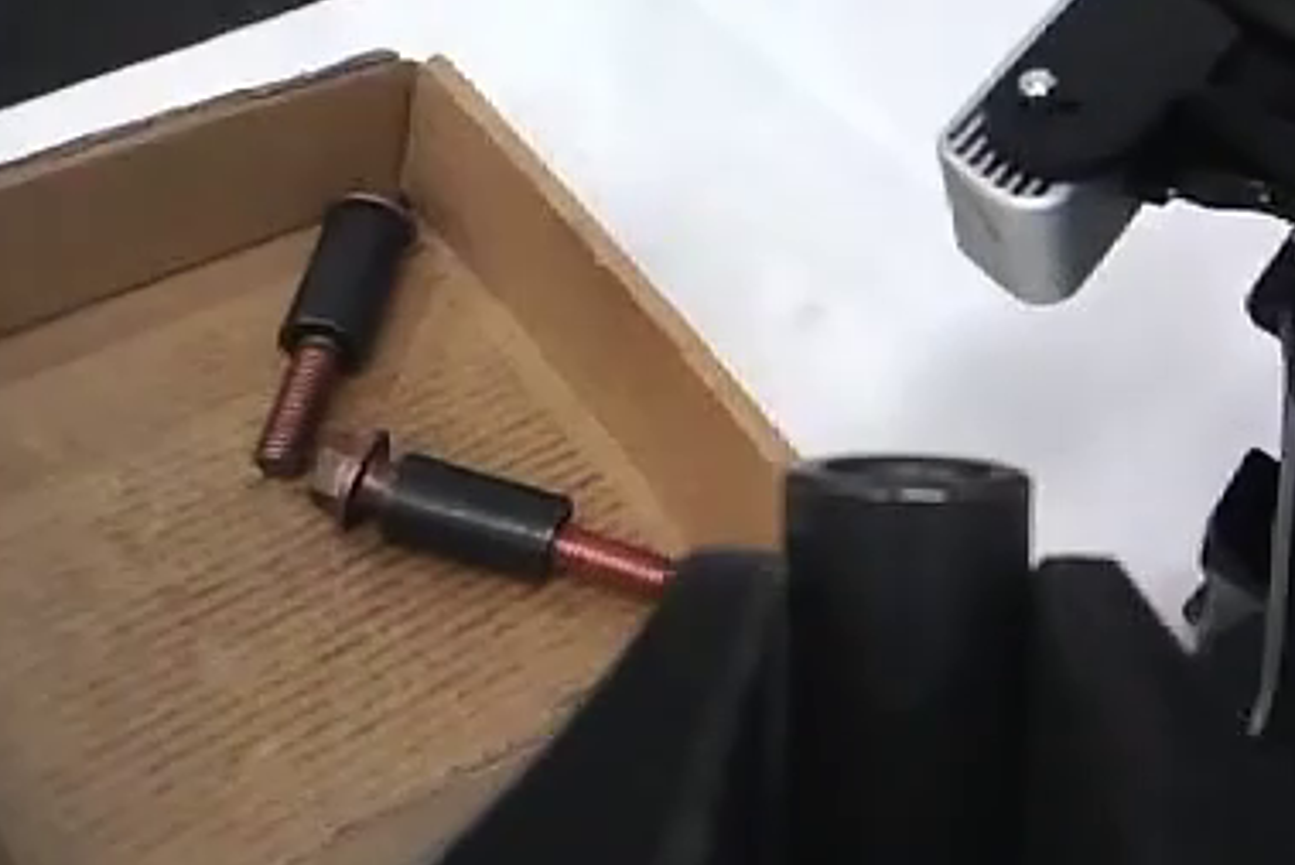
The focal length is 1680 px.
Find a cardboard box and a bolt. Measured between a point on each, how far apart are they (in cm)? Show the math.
Cardboard box: at (155, 716), depth ~ 30.6 cm
Bolt: at (339, 305), depth ~ 36.0 cm
Gap across the image ~ 7.3 cm
Depth gap = 36.0 - 30.6 = 5.4 cm
Total distance = sqrt(gap across the image**2 + depth gap**2) = sqrt(7.3**2 + 5.4**2) = 9.1 cm
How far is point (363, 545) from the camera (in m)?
0.339
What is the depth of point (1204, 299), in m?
0.439
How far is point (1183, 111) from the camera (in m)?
0.236
